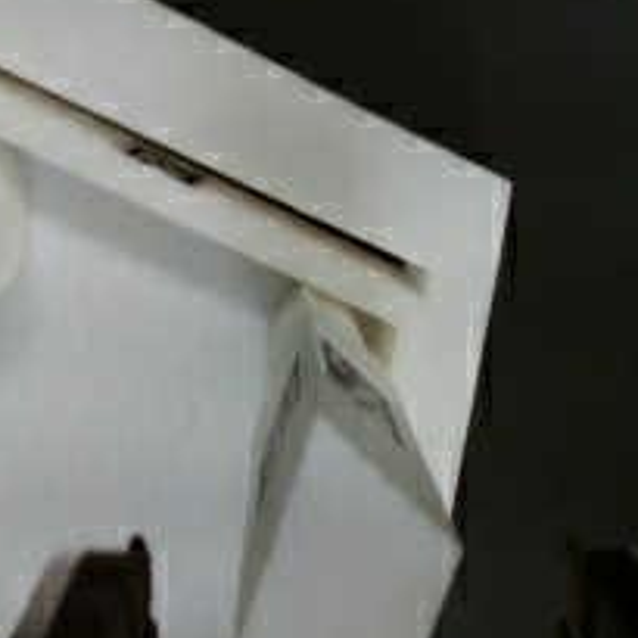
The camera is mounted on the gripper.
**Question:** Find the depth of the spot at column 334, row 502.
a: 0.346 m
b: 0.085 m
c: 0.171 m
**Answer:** b

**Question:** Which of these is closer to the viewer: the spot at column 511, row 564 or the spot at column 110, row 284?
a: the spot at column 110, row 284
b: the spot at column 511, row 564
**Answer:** a

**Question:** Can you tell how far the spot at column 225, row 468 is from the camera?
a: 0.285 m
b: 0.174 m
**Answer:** b

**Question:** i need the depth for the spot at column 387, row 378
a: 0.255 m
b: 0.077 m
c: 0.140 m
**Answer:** c

